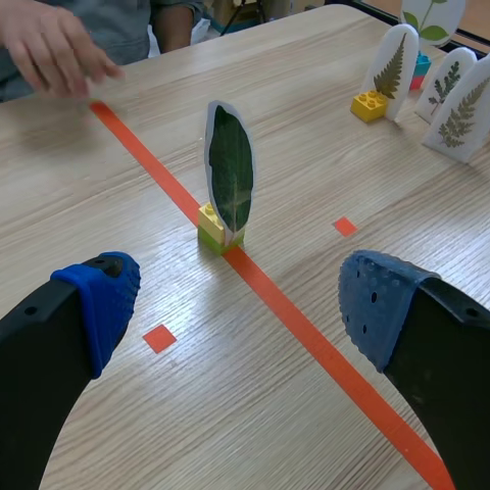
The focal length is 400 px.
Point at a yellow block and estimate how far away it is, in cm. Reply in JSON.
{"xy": [207, 218], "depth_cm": 35.8}
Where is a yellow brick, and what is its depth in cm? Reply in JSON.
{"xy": [371, 104], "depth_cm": 50.6}
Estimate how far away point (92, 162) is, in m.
0.45
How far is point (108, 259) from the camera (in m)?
0.12
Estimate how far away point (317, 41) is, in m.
0.65
